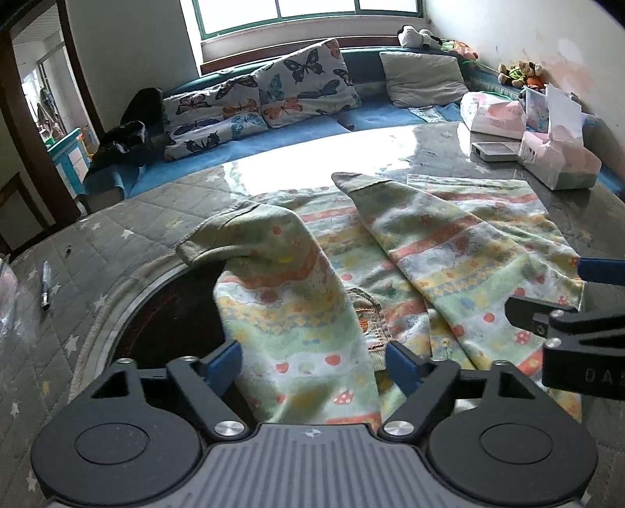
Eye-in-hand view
**Question:** Which is the more faraway one, the surface at 535,181 or the surface at 209,112?
**Answer:** surface at 209,112

**Question:** If I'm looking through this camera, how far away is the quilted worktop located at 116,234? Use cm. Digits only.
**Answer:** 34.6

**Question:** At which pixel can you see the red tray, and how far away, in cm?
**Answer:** Red tray not found.

